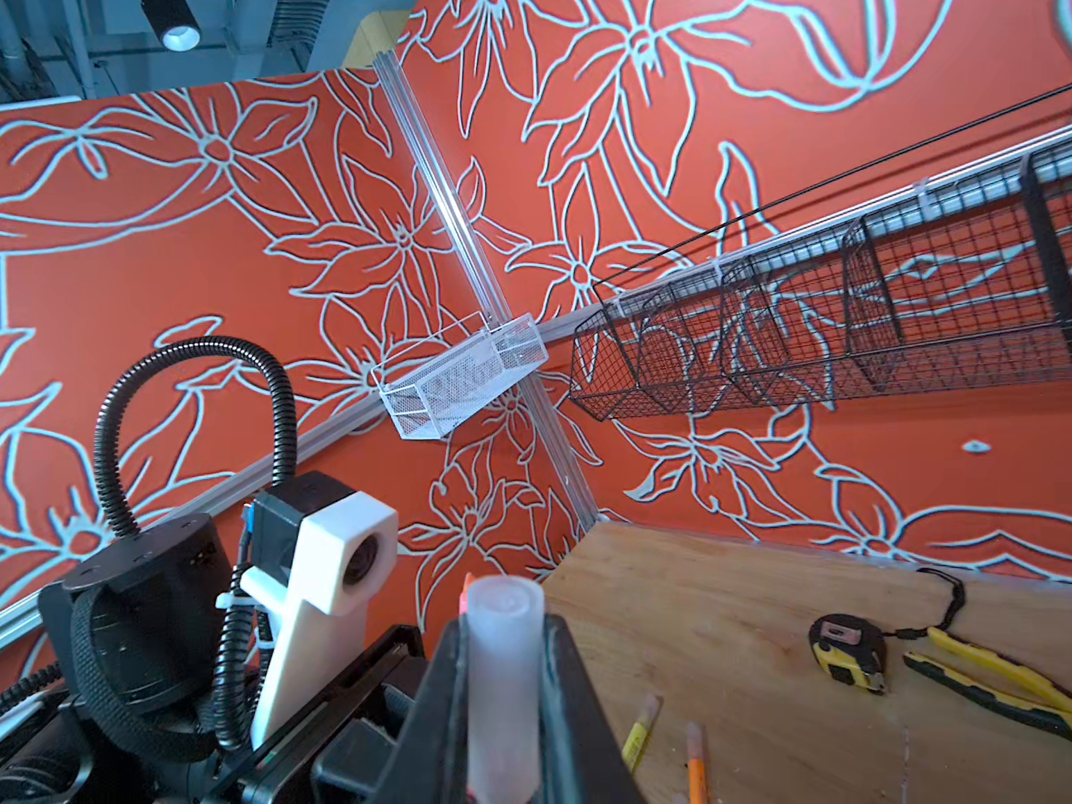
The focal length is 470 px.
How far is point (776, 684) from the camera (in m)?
0.502
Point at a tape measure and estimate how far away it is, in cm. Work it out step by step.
Location: (846, 652)
Edge pixels: (839, 681), (860, 618)
Size in the image = sqrt((860 - 839)^2 + (681 - 618)^2) = 66 px
Actual size ≈ 6.4 cm
Distance from the camera = focal length * actual size / size in the image = 470 * 6.4 / 66 = 45.6 cm
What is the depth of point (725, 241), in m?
0.574
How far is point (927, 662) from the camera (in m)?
0.441
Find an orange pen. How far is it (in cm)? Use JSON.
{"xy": [695, 761], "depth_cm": 46.4}
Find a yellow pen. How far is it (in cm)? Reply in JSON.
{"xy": [641, 732], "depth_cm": 51.8}
